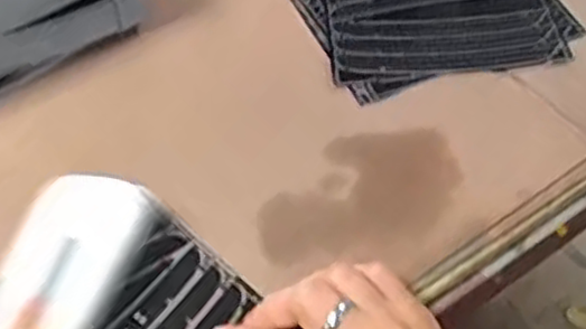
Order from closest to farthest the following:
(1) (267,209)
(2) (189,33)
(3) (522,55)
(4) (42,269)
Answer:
(4) (42,269) < (1) (267,209) < (3) (522,55) < (2) (189,33)

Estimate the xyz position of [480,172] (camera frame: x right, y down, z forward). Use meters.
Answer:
(0.109, 0.005, 0.442)

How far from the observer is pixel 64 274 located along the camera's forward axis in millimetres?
397

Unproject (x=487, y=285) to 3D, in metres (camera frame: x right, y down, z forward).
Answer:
(0.109, 0.068, 0.428)

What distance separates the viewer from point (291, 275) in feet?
1.367

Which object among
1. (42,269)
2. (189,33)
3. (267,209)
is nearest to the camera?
(42,269)

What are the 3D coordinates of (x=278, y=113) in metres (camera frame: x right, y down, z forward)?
(-0.009, -0.033, 0.492)

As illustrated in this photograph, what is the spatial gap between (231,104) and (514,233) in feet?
0.644

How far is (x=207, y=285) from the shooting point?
0.418 meters

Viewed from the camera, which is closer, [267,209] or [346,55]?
[267,209]

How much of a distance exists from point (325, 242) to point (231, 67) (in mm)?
154

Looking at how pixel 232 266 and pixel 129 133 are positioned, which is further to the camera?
pixel 129 133

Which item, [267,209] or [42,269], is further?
[267,209]

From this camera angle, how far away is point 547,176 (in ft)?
1.407

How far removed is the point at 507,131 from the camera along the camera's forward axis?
17.98 inches

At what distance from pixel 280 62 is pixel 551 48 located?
182 mm

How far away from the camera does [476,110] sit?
1.534ft

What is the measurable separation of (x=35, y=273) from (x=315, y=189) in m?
0.151

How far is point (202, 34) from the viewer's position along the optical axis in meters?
0.545

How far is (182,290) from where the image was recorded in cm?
41.8

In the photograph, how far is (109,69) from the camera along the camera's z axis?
1.752 feet

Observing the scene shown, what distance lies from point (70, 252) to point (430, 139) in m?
0.209

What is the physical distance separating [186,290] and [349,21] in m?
0.220
